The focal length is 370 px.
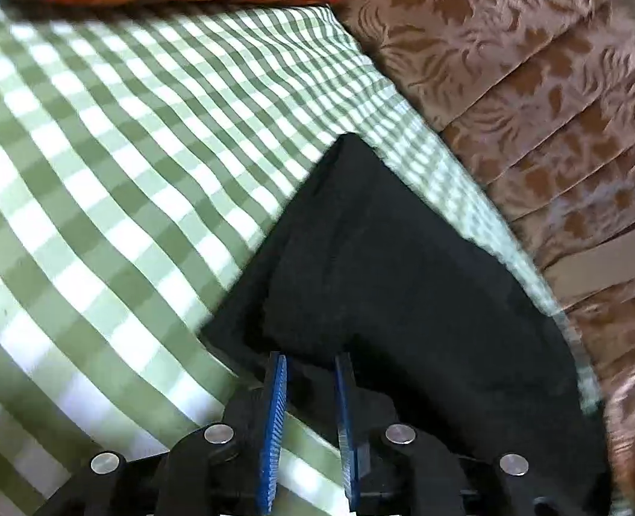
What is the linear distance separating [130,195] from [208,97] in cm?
10.7

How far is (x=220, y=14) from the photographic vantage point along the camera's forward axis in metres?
0.279

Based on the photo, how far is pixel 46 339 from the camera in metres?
0.093

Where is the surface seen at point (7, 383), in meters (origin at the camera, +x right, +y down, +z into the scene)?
(-0.094, 0.037, 0.078)

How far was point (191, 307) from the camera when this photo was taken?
13.7 centimetres

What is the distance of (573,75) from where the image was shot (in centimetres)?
35.9

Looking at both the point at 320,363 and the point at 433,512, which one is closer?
the point at 433,512

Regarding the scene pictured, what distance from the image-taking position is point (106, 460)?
0.199ft

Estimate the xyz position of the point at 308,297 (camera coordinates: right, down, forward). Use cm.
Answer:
(-0.4, 1.7, 16.4)

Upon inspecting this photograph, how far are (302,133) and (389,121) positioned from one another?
0.177m

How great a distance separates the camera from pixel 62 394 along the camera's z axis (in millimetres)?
90

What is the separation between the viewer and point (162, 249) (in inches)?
5.48

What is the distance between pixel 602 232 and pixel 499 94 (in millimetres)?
275

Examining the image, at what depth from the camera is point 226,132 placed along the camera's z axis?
210 millimetres

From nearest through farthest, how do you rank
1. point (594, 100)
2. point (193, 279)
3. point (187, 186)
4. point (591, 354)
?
1. point (193, 279)
2. point (187, 186)
3. point (594, 100)
4. point (591, 354)

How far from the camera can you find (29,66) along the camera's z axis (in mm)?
123

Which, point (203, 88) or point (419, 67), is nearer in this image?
point (203, 88)

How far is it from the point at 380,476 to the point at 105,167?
0.149 m

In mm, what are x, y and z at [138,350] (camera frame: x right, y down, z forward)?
(-61, 31, 114)

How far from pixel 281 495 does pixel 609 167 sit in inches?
21.91

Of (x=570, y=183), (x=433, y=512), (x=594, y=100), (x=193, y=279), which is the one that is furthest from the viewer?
(x=570, y=183)

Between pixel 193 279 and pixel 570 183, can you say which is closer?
pixel 193 279

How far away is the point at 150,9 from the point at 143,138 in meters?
0.152
